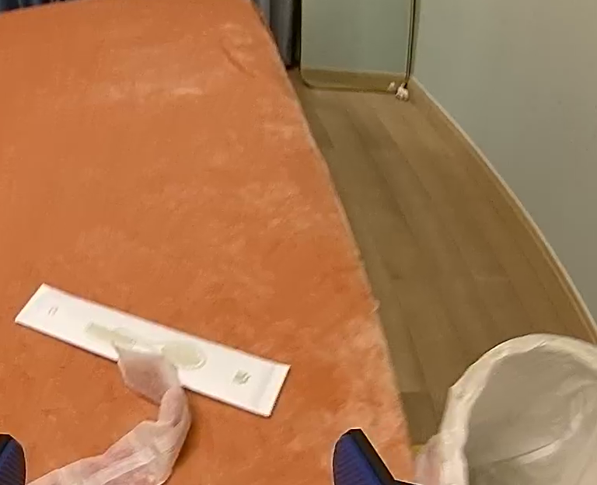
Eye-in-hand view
What's the range from the camera to the spot at pixel (405, 297)?
=> 1.119 metres.
What's the range from the camera to the spot at pixel (190, 59)?
=> 0.800 metres.
What's the range from the camera to the spot at pixel (178, 36)?
=> 0.902 metres.
What's the range from the camera to the spot at pixel (365, 392)?
=> 0.341 metres.
What's the range from the camera to the spot at pixel (340, 182)?
=> 1.440 metres.
